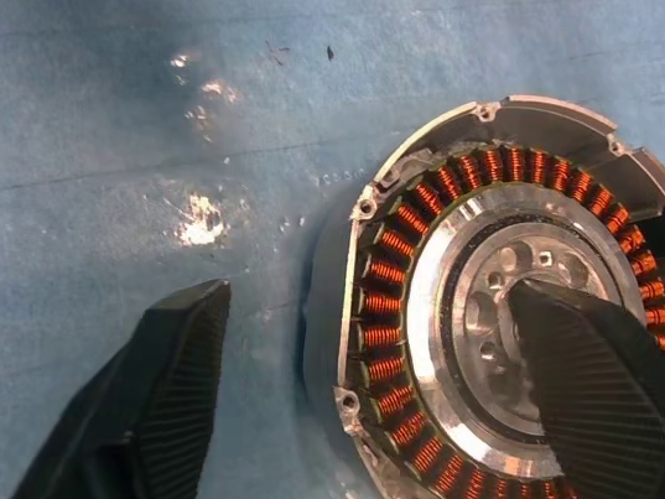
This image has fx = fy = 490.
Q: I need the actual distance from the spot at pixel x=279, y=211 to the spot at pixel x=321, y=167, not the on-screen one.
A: Roughly 17 mm
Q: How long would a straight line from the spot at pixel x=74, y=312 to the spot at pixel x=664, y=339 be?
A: Roughly 145 mm
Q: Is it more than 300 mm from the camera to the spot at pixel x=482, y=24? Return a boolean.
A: False
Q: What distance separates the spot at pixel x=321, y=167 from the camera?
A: Roughly 128 mm
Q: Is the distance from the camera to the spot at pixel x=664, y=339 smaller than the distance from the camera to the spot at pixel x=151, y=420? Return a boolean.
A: False
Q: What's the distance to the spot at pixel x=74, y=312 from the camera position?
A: Roughly 105 mm
